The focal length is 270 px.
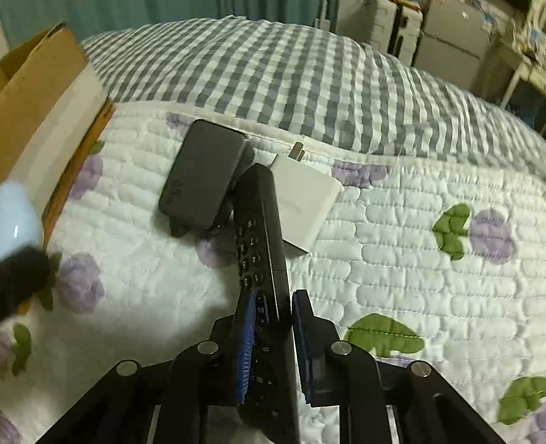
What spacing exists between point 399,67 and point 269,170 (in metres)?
0.241

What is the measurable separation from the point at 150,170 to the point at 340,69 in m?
0.200

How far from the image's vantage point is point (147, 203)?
0.581 ft

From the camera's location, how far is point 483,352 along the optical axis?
0.355 feet

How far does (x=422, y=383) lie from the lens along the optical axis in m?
0.056

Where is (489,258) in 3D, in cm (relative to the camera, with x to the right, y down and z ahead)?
(15.1, 2.4, 13.8)

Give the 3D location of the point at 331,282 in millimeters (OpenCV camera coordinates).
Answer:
(36, 37, 156)

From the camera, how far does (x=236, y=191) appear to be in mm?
152

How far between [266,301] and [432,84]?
31.5 cm

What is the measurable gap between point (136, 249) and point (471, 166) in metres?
0.265

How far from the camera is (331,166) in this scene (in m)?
0.189

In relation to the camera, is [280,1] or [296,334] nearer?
[296,334]

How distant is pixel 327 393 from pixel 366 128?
20.1cm

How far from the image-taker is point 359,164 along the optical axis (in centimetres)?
19.2

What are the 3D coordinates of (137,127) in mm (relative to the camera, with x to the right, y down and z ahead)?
(-113, -79, 190)

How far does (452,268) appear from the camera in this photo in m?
0.144

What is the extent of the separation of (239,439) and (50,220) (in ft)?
0.679

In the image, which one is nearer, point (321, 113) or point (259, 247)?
point (259, 247)

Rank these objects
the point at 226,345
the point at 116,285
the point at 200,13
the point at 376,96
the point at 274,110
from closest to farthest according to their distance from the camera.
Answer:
1. the point at 226,345
2. the point at 116,285
3. the point at 274,110
4. the point at 376,96
5. the point at 200,13

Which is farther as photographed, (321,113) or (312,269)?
(321,113)

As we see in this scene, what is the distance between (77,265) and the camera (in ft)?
0.501

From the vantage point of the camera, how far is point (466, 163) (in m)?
0.174

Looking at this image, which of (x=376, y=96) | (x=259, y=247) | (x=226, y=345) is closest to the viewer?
(x=226, y=345)
